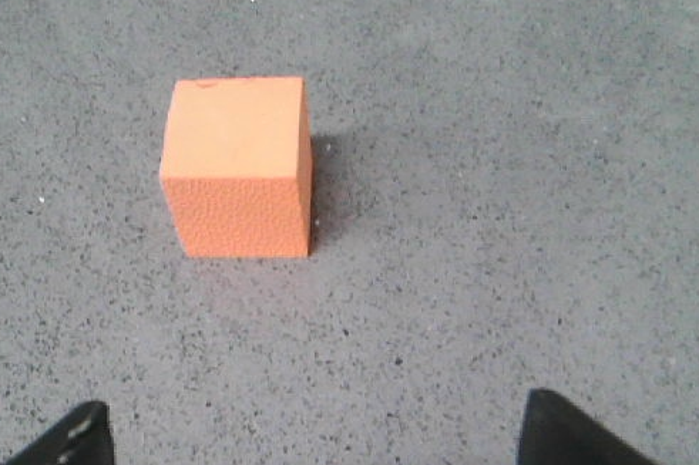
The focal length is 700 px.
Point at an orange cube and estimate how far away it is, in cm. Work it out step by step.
Position in the image: (238, 152)
Opposite edges: (236, 78), (236, 256)
Size in the image = 256 - 78 = 178 px
True size: about 8.3 cm
Depth = focal length * true size / size in the image = 700 * 8.3 / 178 = 32.6 cm
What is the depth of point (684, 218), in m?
0.337
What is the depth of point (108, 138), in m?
0.394
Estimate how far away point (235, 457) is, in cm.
28.4
